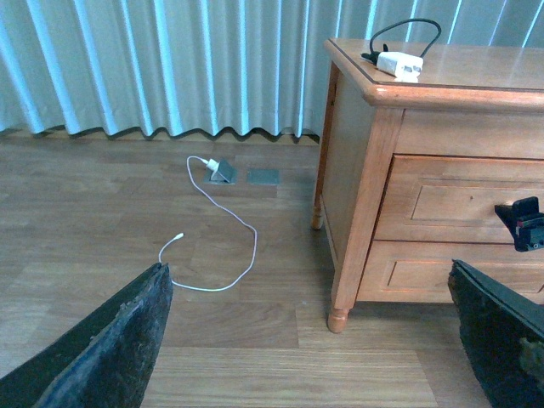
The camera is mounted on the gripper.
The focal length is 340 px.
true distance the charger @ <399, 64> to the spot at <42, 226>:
1037 mm.
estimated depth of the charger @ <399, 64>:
418 mm.
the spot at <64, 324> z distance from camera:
715 mm.
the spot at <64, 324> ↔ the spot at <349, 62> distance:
756 mm.
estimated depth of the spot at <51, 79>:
1362 mm.
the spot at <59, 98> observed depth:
1394 mm.
